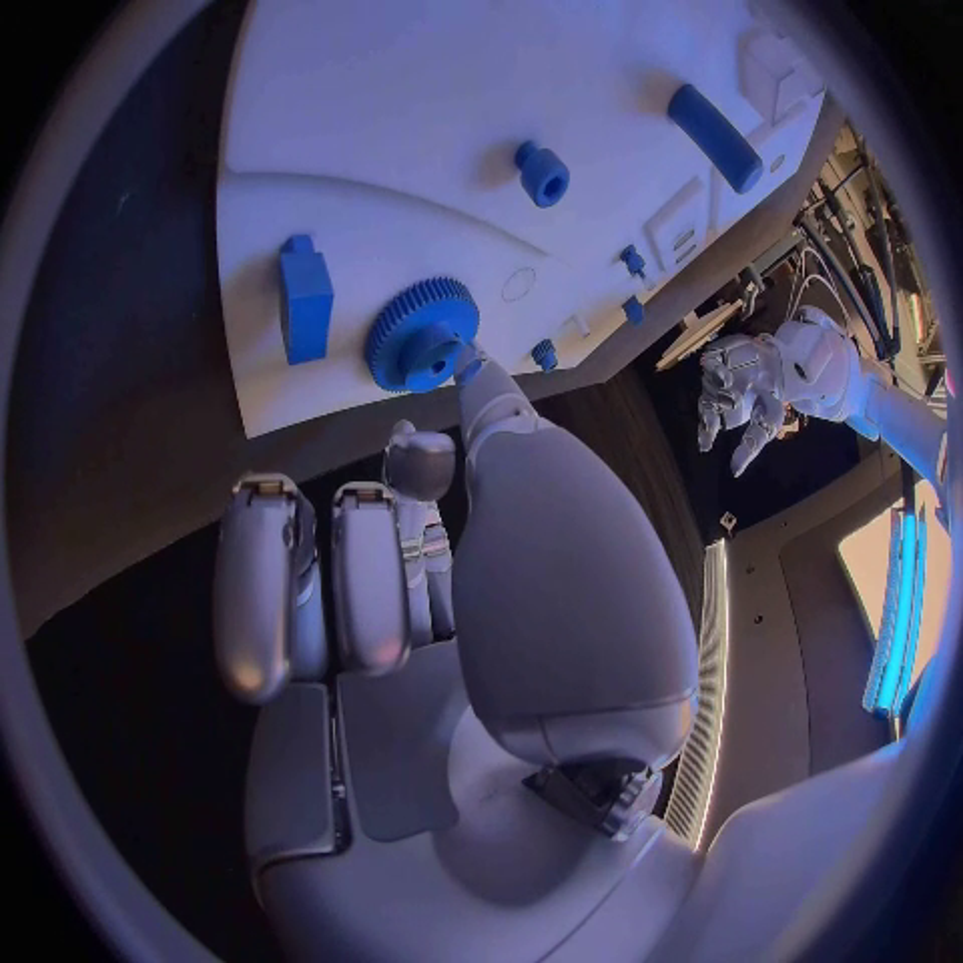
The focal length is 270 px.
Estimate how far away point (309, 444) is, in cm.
16.9
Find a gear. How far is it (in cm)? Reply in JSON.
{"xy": [422, 334], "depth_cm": 11.2}
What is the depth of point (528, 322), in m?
0.183
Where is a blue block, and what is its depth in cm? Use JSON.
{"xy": [305, 299], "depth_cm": 5.4}
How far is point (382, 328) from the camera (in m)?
0.105
